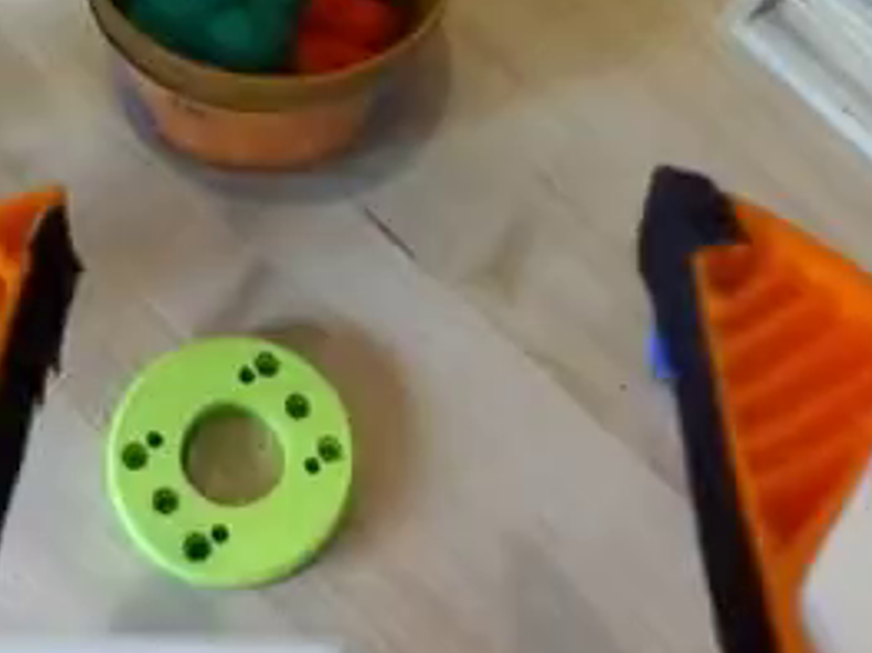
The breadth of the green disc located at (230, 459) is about 8.9 cm.
